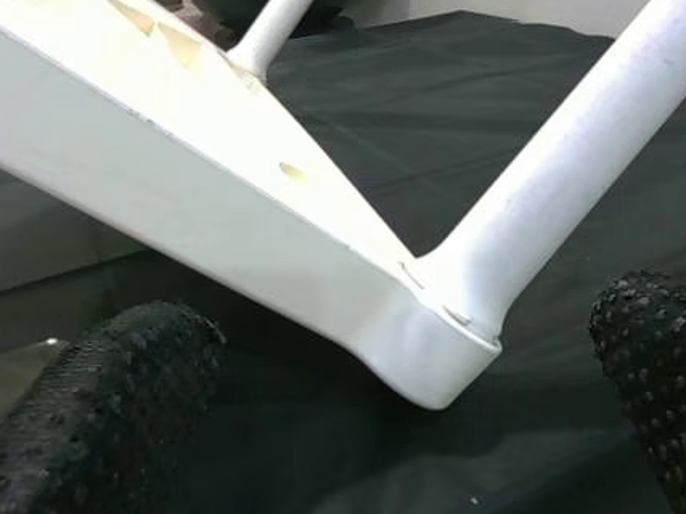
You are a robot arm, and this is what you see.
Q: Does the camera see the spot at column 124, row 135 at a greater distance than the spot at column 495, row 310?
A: No
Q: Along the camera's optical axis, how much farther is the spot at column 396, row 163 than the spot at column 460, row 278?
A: 319 millimeters
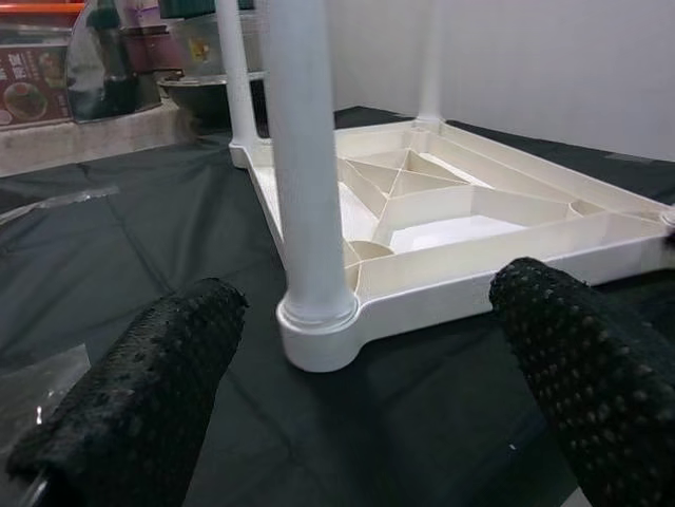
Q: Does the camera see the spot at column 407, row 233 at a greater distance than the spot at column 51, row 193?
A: No
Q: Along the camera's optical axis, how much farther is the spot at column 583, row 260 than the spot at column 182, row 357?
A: 218 millimeters
